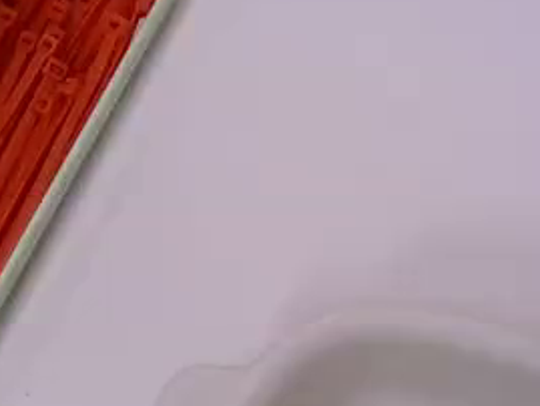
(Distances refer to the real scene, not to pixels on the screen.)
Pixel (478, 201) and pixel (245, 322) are 9 centimetres apart.
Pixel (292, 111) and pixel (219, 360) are 10 centimetres apart.
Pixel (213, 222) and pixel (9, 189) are 9 centimetres apart.
